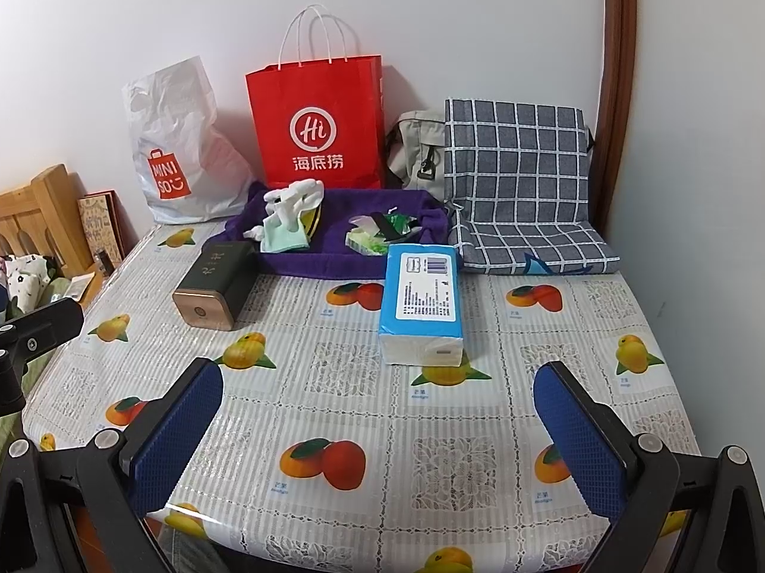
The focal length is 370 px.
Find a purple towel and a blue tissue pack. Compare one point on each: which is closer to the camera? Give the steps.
Purple towel: pixel (327, 258), depth ~ 51.7 cm
Blue tissue pack: pixel (419, 325), depth ~ 37.8 cm
Comparison: 37.8 < 51.7
Closer: blue tissue pack
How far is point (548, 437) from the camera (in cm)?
31.0
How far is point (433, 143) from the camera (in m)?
0.626
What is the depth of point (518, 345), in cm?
41.7
